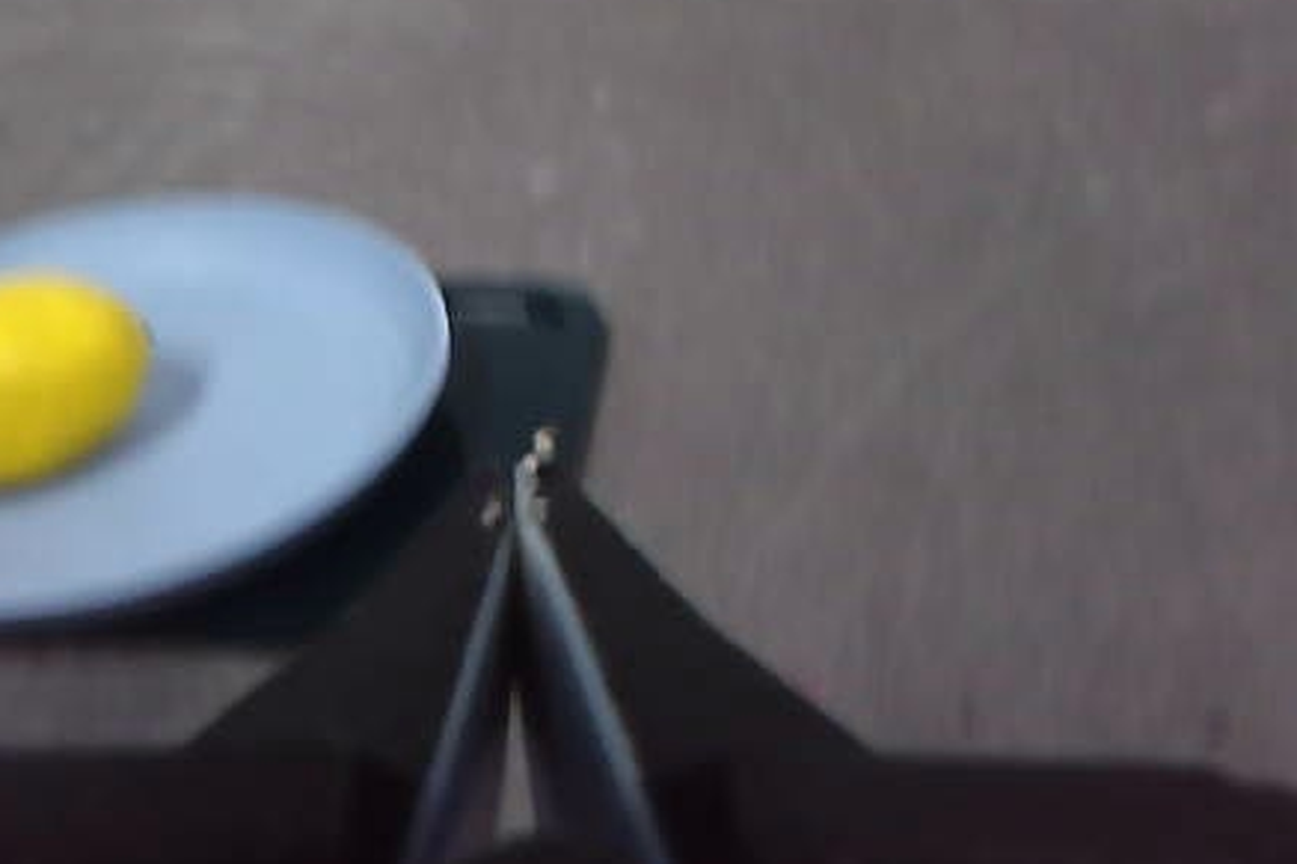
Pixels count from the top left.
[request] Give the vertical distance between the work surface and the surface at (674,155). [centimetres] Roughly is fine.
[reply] 0cm.
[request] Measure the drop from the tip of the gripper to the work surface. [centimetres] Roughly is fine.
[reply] 17cm.
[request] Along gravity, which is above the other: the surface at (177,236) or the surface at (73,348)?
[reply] The surface at (73,348).
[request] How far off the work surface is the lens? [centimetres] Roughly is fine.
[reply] 26cm.
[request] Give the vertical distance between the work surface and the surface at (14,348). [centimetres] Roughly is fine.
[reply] 6cm.
